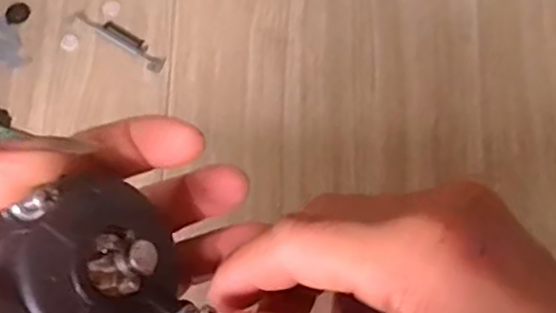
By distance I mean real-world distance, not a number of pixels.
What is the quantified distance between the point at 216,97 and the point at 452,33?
30.2 centimetres

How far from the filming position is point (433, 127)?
2.483 feet

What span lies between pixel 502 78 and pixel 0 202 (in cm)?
69.7

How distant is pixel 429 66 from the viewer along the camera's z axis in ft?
2.556

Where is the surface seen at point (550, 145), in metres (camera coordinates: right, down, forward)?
(0.323, -0.013, 0.723)

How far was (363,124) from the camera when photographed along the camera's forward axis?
0.779 meters

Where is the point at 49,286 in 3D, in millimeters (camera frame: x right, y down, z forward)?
(-62, 36, 179)

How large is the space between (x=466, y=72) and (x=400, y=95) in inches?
3.43

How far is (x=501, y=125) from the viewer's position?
2.437 feet

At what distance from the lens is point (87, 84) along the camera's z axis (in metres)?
0.808

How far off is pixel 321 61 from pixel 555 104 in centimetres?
29.0

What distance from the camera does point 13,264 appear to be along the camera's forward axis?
0.176 meters

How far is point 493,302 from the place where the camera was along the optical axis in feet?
0.490

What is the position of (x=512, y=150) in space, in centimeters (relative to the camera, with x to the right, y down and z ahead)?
(27.8, -0.7, 72.8)

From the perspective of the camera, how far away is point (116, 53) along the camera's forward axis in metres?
0.814

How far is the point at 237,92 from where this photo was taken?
2.587 ft
